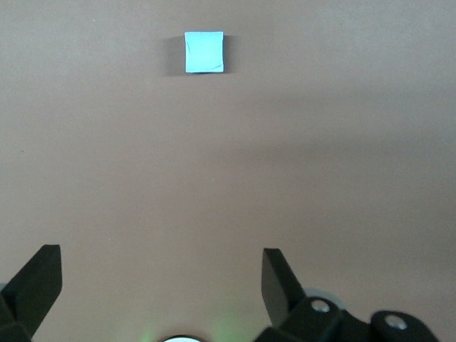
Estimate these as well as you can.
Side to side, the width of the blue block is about 5.6 cm.
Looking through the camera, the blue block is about 52.7 cm away.
